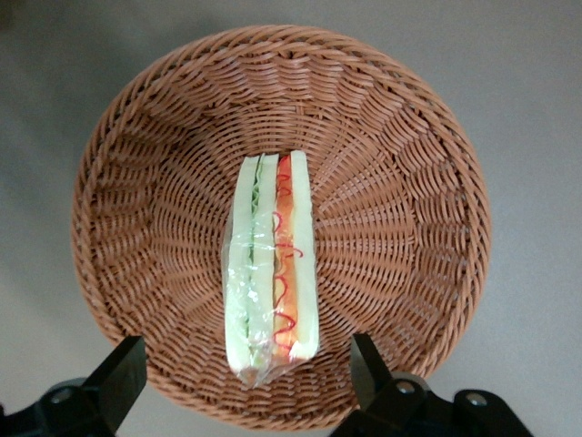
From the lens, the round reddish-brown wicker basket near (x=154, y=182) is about 0.279 meters away.
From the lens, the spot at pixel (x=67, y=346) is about 0.340 meters away.
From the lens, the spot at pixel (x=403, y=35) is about 0.257 meters away.
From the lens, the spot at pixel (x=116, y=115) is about 0.229 meters away.
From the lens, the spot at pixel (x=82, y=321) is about 0.333 meters away.
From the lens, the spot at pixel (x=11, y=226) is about 0.316 meters away.
